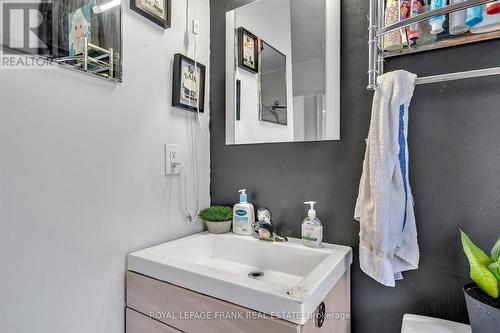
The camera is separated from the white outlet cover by 120 cm.
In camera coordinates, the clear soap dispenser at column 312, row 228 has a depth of 111 cm.
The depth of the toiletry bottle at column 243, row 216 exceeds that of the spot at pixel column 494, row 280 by 47 cm.
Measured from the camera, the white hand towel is 93 cm away.
